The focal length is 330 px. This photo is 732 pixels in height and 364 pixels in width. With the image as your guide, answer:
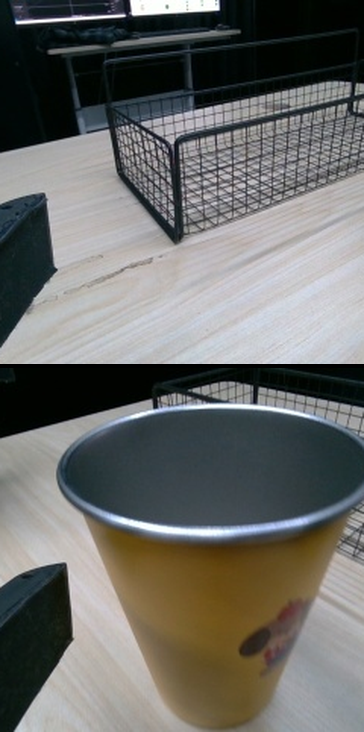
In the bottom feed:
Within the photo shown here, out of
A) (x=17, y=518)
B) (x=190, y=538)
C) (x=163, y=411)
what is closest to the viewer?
(x=190, y=538)

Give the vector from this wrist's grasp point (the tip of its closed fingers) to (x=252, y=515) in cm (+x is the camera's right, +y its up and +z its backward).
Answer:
(1.7, 2.1, -2.8)

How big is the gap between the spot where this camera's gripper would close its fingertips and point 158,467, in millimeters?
47

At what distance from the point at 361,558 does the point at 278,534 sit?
0.189 metres

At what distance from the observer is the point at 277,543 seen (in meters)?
0.065

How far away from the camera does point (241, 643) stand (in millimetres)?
91

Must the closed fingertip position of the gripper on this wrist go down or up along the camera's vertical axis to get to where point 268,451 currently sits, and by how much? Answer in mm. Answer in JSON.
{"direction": "up", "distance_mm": 43}

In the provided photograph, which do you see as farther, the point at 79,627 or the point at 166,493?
the point at 79,627

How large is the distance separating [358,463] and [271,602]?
0.148ft

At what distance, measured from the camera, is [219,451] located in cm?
13.0

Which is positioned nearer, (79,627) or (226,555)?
(226,555)

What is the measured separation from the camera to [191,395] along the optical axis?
0.879 ft

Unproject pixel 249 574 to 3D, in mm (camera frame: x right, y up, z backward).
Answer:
(15, -5, -70)

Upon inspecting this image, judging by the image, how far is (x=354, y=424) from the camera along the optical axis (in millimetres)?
418

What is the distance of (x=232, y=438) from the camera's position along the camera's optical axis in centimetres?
12.6

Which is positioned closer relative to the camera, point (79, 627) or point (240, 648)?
point (240, 648)

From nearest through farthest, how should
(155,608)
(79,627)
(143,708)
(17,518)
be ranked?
(155,608), (143,708), (79,627), (17,518)

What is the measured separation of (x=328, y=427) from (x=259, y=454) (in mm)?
29

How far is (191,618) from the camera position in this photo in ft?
0.274

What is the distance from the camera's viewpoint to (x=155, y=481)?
0.130m

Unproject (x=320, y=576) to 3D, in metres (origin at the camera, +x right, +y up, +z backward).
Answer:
(0.038, -0.007, -0.089)

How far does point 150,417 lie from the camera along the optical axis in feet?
0.397

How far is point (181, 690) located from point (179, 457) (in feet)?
0.288

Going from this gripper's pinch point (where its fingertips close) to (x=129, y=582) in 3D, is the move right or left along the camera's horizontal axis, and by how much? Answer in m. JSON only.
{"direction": "left", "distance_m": 0.026}

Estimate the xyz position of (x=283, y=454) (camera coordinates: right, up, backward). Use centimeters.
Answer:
(3.7, 3.5, -11.9)

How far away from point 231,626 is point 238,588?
16 mm

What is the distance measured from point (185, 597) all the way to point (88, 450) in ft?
0.192
